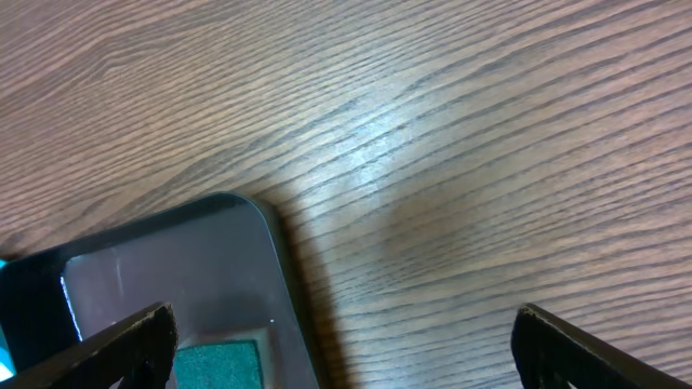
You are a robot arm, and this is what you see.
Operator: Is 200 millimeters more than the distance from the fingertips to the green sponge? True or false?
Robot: True
